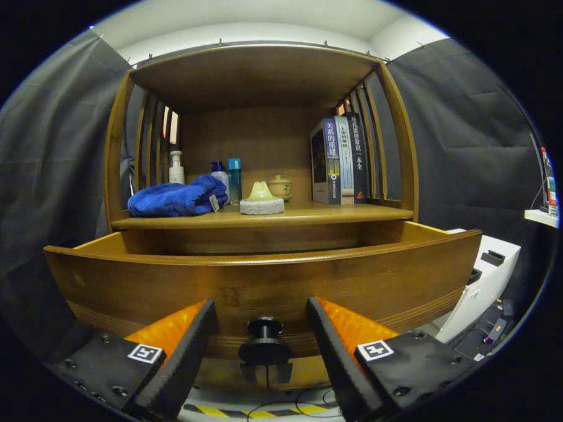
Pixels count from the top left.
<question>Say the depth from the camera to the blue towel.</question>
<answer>Seen from the camera, the blue towel lies at a depth of 321 mm.</answer>
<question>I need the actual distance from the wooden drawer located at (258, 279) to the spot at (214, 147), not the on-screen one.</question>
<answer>Measured point to point, the wooden drawer located at (258, 279) and the spot at (214, 147) are 615 mm apart.</answer>
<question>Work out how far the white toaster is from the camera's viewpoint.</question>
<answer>I can't see the white toaster here.</answer>
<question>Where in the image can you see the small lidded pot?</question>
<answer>(279, 186)</answer>
